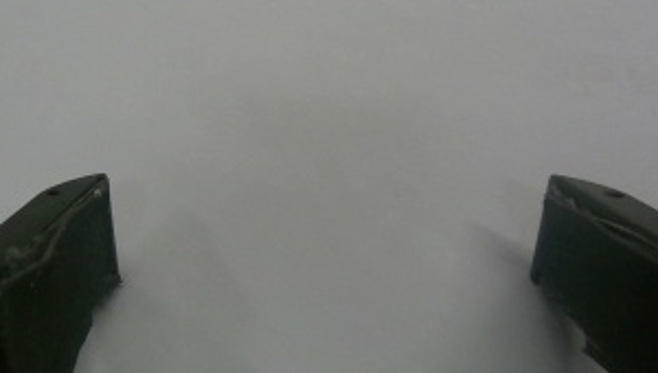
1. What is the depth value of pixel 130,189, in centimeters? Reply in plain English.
Measured from the camera, pixel 130,189 is 11.0 cm away.
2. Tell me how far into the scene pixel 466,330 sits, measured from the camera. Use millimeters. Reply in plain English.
Along the camera's viewing axis, pixel 466,330 is 102 mm out.
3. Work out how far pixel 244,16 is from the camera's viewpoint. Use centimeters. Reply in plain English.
Pixel 244,16 appears at a camera distance of 14.5 cm.
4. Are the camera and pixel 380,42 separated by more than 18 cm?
no
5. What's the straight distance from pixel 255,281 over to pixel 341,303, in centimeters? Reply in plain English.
The 3D distance between pixel 255,281 and pixel 341,303 comes to 1.9 cm.
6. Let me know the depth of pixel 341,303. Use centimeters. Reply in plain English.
Pixel 341,303 has a depth from the camera of 10.2 cm.
